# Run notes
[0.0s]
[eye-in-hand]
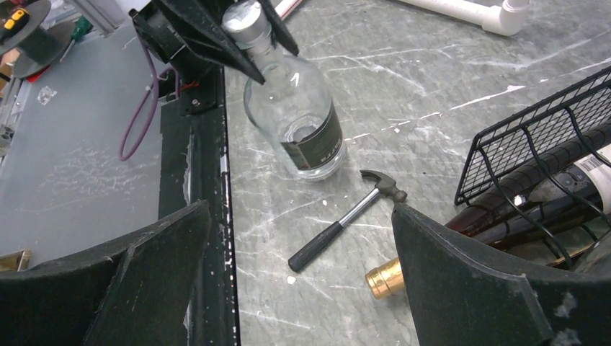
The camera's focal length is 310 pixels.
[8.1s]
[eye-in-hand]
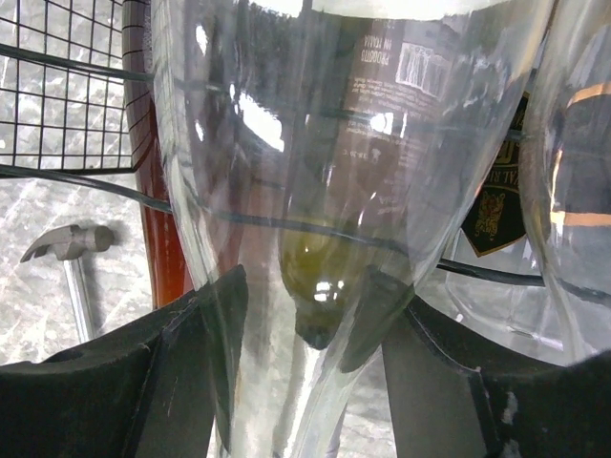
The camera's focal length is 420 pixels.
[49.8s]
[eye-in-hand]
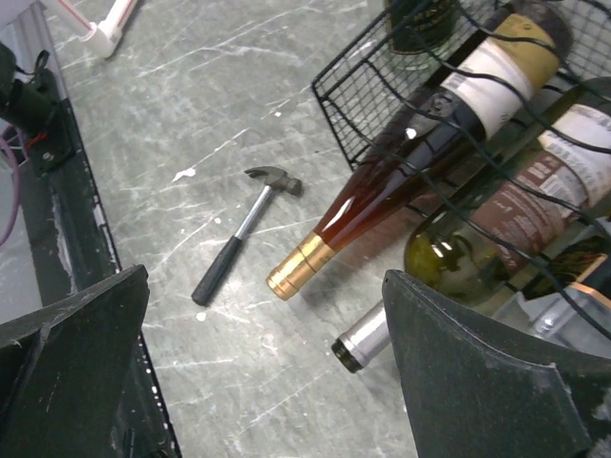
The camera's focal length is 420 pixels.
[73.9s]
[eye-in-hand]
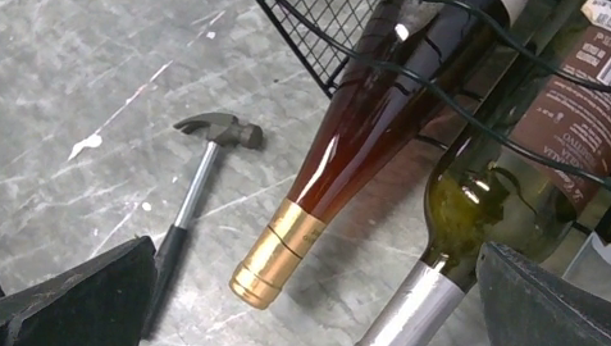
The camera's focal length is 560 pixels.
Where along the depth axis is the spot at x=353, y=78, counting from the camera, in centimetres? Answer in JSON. {"estimate_cm": 31.9}
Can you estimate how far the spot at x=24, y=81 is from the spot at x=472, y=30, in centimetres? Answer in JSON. {"estimate_cm": 39.1}
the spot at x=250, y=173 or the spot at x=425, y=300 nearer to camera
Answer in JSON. {"estimate": "spot at x=425, y=300"}
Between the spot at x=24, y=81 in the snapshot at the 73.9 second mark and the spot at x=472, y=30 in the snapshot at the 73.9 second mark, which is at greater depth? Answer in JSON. {"estimate": "spot at x=24, y=81 in the snapshot at the 73.9 second mark"}
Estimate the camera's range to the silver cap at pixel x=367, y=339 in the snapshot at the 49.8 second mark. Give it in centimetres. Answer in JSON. {"estimate_cm": 31.0}
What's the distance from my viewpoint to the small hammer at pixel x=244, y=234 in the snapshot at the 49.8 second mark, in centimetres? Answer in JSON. {"estimate_cm": 43.7}
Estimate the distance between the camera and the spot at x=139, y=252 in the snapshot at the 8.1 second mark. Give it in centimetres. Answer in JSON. {"estimate_cm": 28.6}
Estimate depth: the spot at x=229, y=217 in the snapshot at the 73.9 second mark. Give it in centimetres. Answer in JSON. {"estimate_cm": 39.4}
